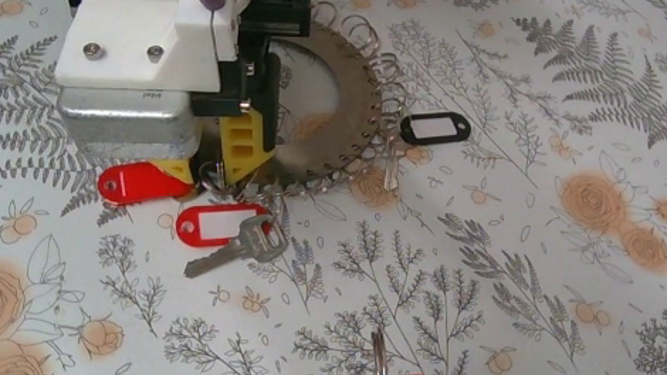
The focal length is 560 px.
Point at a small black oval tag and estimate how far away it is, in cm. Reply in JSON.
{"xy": [433, 128], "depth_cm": 35.5}
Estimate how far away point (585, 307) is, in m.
0.313
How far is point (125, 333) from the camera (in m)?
0.258
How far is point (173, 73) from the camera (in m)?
0.175
